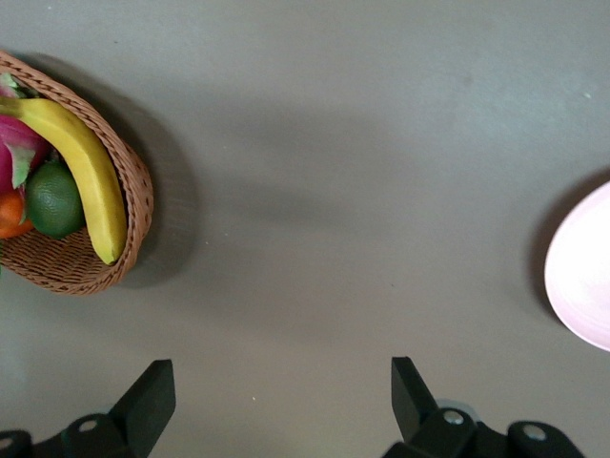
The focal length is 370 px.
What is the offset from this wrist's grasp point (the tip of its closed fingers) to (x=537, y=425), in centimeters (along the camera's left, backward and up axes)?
(-7.1, 6.7, 0.8)

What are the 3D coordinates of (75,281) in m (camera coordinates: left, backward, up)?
(0.284, -0.449, -0.062)

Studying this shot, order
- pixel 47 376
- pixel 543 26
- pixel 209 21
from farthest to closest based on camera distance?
pixel 47 376, pixel 209 21, pixel 543 26

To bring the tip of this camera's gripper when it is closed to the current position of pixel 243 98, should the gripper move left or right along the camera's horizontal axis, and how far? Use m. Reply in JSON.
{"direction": "left", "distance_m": 0.059}

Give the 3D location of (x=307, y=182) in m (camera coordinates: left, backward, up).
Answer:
(0.000, -0.414, 0.053)

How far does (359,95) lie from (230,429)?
1.653ft

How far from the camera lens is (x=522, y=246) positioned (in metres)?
0.387

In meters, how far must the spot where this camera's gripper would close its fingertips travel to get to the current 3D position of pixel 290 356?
0.344

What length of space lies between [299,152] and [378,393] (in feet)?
1.064

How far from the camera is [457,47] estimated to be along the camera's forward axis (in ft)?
1.131

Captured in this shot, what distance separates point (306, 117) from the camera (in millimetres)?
392

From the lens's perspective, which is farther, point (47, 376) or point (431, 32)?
point (47, 376)

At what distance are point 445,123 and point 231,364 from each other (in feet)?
1.350

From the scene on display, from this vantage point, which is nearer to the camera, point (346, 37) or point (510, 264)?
point (346, 37)

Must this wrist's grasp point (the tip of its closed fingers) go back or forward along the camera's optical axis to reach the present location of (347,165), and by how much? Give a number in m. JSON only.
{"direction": "forward", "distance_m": 0.235}

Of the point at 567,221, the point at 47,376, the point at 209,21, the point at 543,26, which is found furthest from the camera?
the point at 47,376

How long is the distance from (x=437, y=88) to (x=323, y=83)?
0.372ft

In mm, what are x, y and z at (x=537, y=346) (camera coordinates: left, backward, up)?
(-262, -417, -133)

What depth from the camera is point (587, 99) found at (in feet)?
1.103

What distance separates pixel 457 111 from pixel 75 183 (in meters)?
0.418

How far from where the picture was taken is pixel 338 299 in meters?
0.450

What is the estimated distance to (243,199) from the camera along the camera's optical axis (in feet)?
1.430

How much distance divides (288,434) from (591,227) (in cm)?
46.3

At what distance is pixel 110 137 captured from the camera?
36.9 cm

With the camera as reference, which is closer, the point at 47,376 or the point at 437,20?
the point at 437,20

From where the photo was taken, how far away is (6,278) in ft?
1.816

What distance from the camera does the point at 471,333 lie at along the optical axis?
16.86 inches
